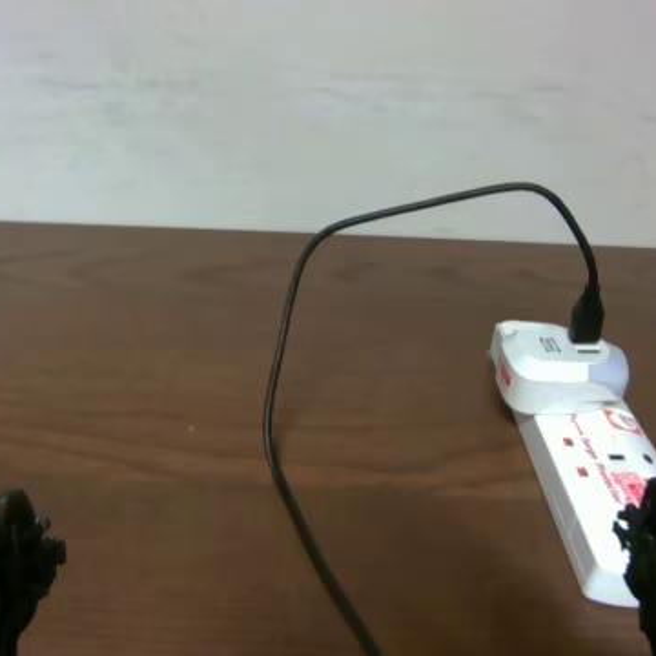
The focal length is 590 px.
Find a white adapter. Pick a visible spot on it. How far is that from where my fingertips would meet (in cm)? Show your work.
Where the fingertips would meet: at (323, 542), depth ≈ 9.5 cm
White adapter: at (562, 379), depth ≈ 32.6 cm
Ahead = object depth - fingertip depth = 32.6 - 9.5 = 23.1 cm
Right of the fingertips ≈ 13.1 cm
Down from the fingertips ≈ -0.5 cm
Distance = √(ahead² + right² + down²) = √(23.1² + 13.1² + (-0.5)²) = 26.6 cm
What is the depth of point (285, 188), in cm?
58.7
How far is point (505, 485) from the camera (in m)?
0.320
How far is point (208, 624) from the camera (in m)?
0.251
